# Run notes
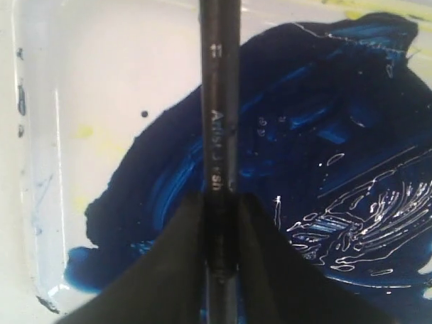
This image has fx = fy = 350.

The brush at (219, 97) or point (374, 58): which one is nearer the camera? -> brush at (219, 97)
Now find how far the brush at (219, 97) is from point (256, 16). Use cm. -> 6.7
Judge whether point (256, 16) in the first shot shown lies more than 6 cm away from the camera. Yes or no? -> yes
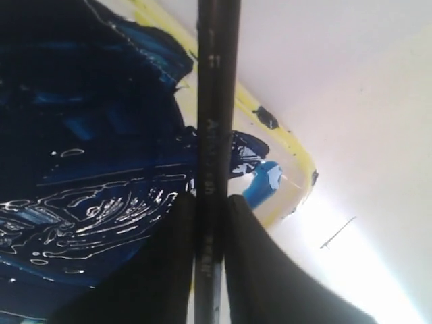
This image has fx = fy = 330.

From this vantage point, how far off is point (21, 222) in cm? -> 16.0
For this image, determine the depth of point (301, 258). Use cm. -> 25.4
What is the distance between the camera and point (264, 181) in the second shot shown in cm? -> 19.9
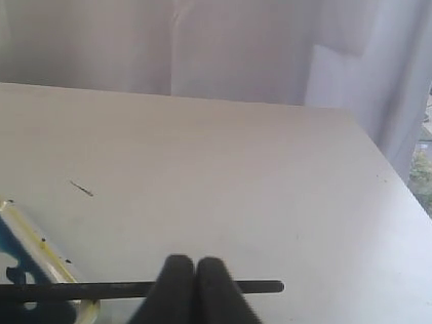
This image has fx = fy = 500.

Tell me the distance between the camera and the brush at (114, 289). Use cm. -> 37.3
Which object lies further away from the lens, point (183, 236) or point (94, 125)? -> point (94, 125)
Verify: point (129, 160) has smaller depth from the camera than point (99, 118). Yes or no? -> yes
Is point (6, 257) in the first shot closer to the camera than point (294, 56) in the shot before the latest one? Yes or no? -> no
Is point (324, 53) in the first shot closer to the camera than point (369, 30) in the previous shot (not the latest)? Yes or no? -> yes
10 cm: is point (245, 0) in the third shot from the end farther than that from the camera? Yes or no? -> yes
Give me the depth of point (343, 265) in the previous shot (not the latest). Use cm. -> 28.0
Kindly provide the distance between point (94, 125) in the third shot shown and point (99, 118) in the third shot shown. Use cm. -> 2.4
